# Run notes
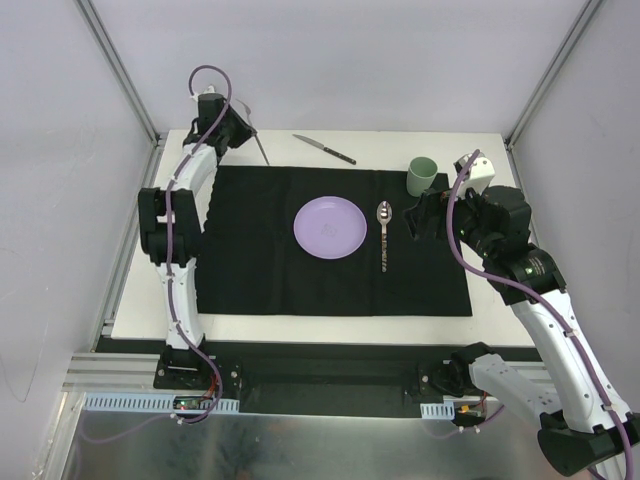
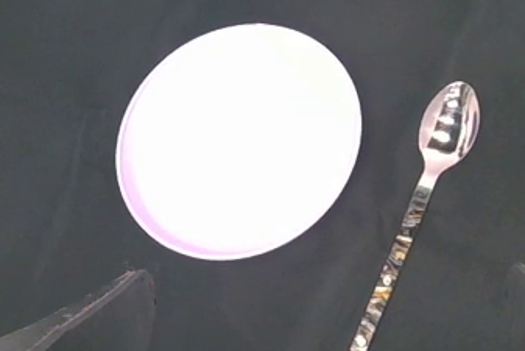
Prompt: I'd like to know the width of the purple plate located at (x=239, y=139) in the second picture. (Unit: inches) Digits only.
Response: 7.8

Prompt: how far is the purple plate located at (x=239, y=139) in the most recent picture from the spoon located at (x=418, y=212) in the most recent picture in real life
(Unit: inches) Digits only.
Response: 6.2

